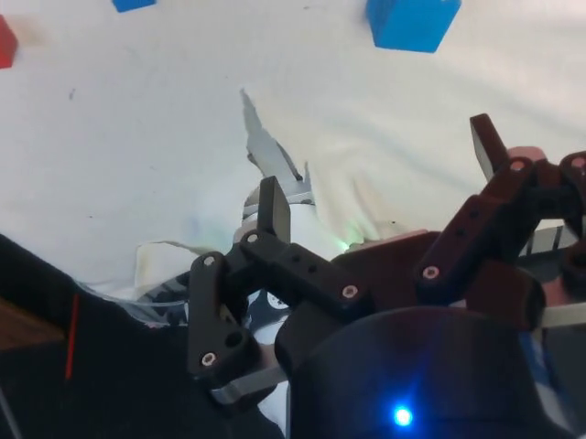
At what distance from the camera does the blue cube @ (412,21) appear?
41.0 centimeters

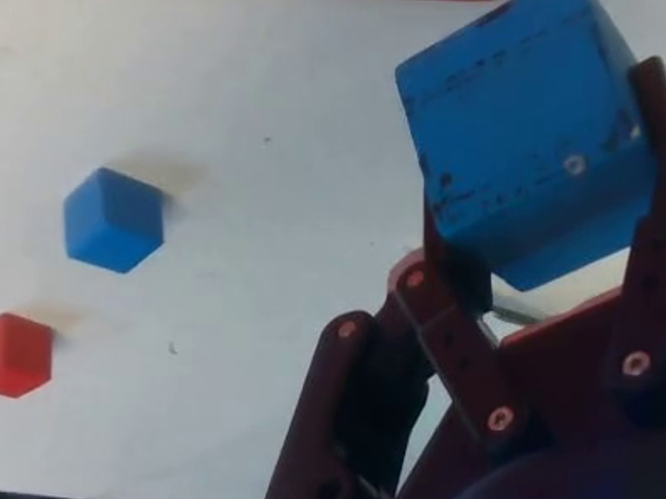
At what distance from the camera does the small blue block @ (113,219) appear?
42.0 centimeters

